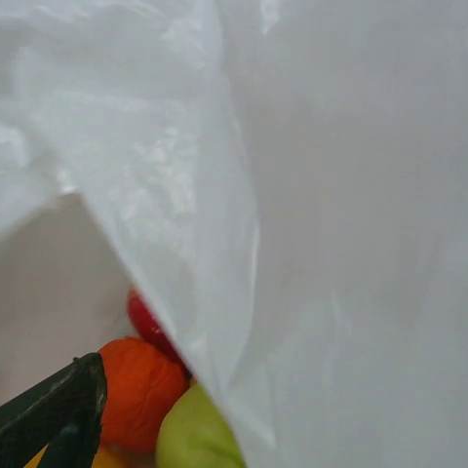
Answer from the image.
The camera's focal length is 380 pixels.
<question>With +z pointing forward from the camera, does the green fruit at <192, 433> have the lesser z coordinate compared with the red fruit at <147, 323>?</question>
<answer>yes</answer>
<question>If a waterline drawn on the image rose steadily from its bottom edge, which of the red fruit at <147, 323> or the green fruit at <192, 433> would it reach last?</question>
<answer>the red fruit</answer>
